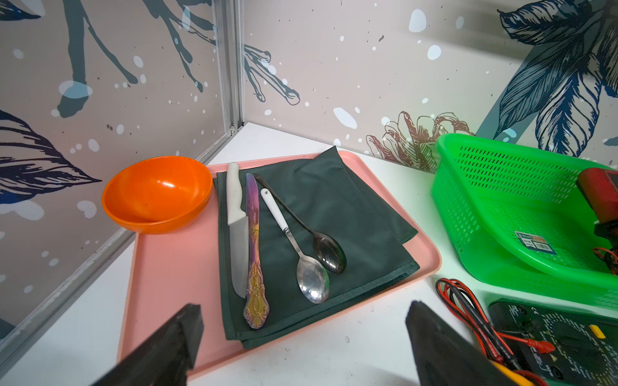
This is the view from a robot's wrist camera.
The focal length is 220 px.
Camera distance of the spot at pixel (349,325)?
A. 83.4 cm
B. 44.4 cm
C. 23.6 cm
C
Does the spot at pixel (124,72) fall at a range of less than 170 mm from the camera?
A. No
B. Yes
A
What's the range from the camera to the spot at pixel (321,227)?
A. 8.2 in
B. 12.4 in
B
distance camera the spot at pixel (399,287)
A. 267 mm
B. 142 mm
A
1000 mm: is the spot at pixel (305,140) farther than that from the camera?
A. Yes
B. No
B
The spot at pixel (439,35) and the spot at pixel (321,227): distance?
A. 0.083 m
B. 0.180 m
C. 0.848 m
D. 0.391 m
D
